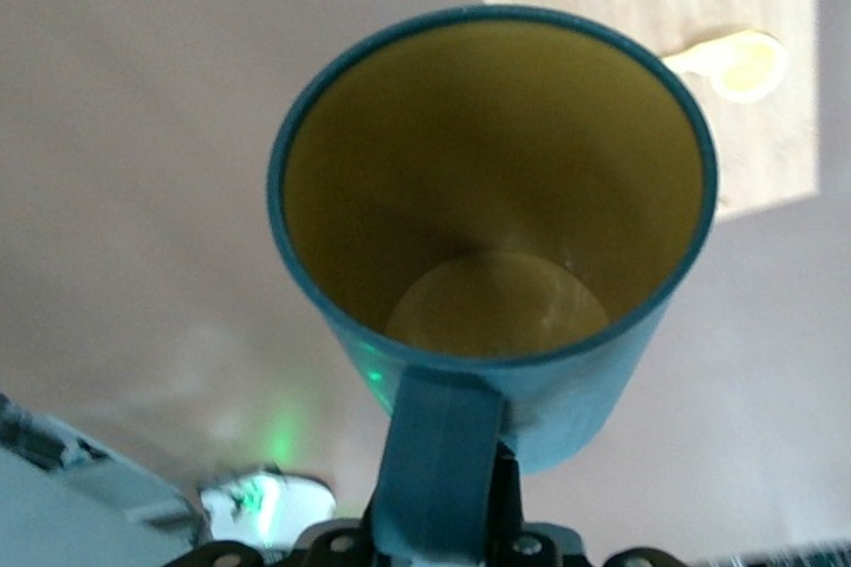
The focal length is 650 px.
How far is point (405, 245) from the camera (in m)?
0.186
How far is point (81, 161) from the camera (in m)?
0.598
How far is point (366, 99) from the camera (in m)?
0.141
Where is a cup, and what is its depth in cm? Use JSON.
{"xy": [492, 180], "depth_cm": 17.8}
